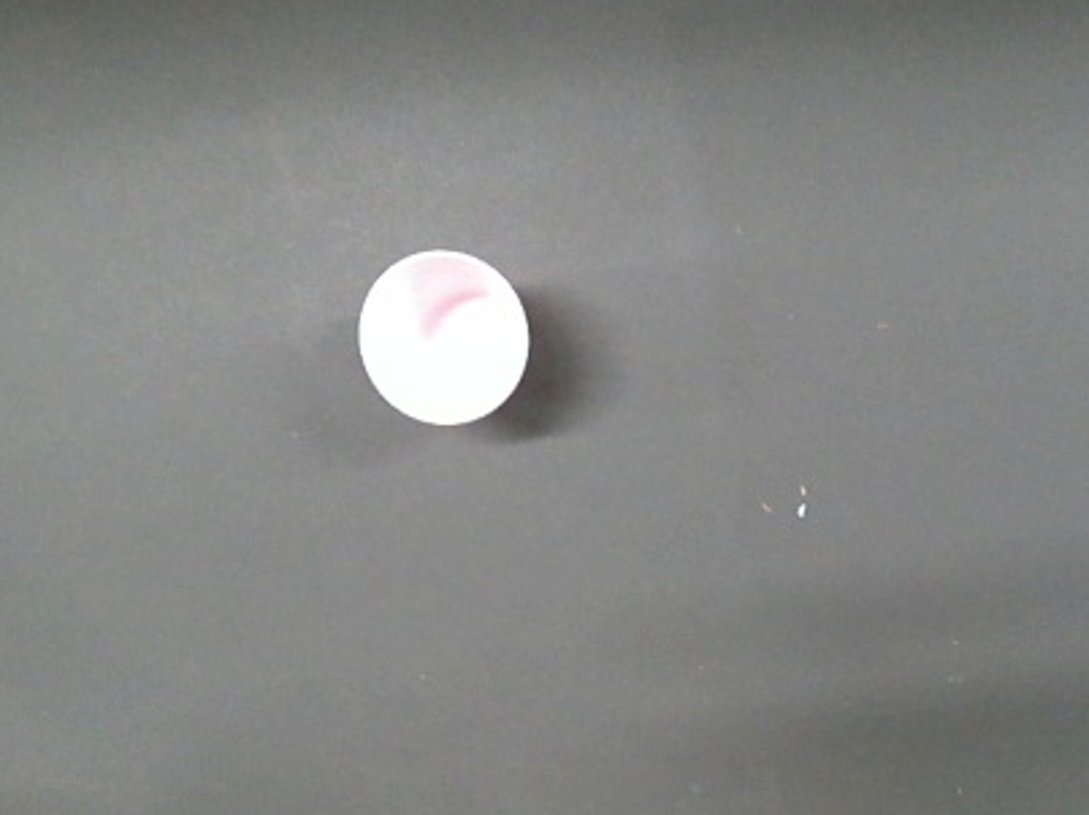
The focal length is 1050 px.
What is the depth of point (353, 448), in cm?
56.3
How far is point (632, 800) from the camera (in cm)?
59.6
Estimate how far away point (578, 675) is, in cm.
58.3
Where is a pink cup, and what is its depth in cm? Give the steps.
Position in the image: (442, 337)
Edge pixels: (444, 250), (444, 426)
Span in pixels = 426 - 250 = 176 px
Actual span ~ 8.0 cm
Depth = focal length * actual span / span in pixels = 1050 * 8.0 / 176 = 47.7 cm
